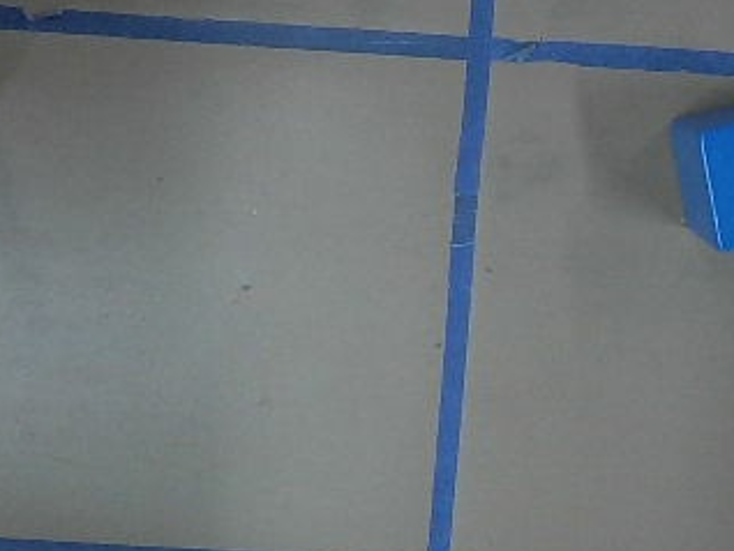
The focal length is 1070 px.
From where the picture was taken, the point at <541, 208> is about 46 centimeters away.
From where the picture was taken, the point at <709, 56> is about 44 centimeters away.
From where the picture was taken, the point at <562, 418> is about 48 centimeters away.
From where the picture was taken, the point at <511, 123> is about 45 centimeters away.
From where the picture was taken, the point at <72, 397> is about 49 centimeters away.
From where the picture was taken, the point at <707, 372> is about 47 centimeters away.
